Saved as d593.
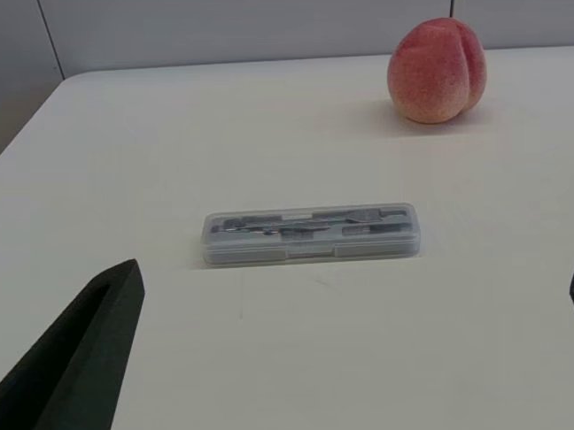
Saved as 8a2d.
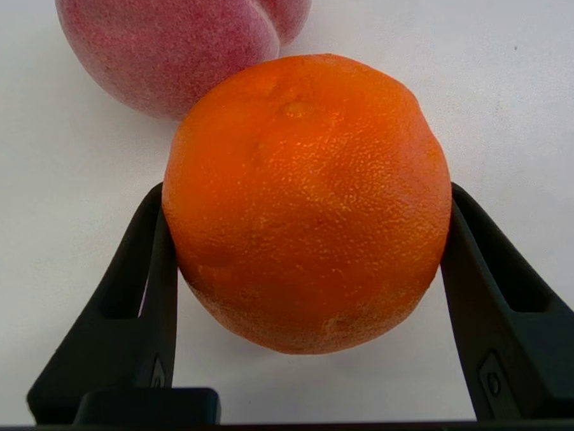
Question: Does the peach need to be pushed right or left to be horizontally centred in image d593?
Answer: Left

